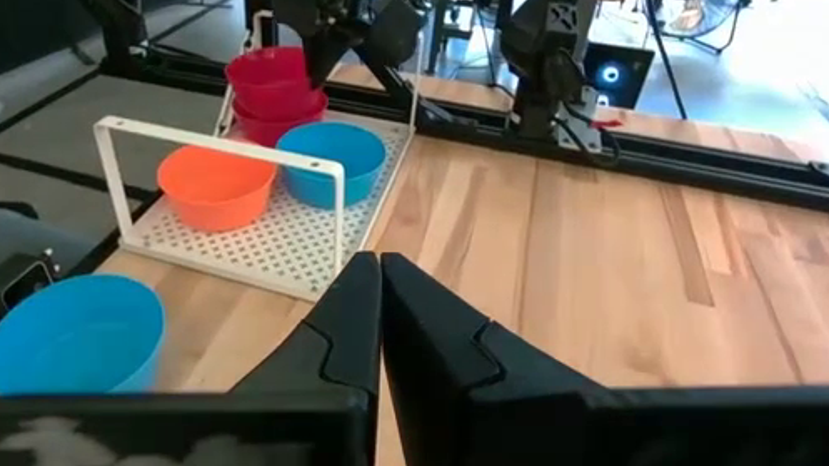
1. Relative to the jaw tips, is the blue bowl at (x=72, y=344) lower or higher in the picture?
lower
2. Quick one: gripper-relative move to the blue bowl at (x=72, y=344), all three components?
left 8.6 in / down 8.0 in / forward 10.0 in
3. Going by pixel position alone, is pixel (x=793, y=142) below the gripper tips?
no
